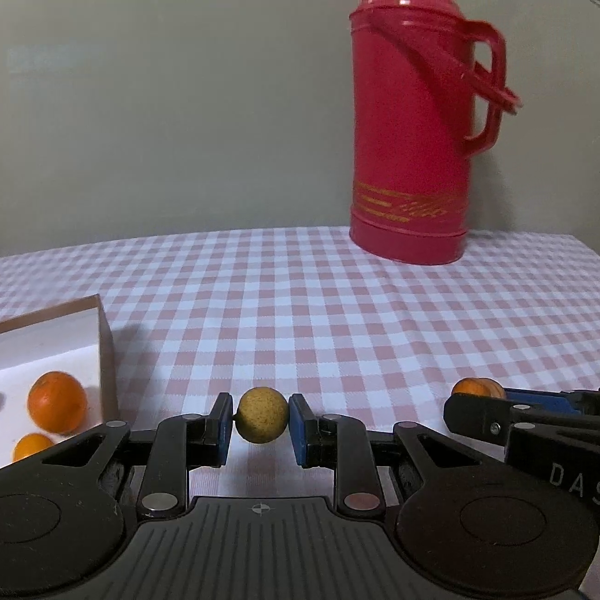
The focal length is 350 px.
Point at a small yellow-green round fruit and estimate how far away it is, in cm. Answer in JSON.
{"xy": [262, 415], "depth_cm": 13.8}
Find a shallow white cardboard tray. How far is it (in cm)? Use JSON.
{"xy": [70, 338], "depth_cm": 25.5}
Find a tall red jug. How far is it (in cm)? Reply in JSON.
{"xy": [418, 80], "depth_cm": 24.8}
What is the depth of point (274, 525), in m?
0.055
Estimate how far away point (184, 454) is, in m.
0.081
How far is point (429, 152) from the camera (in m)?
0.290
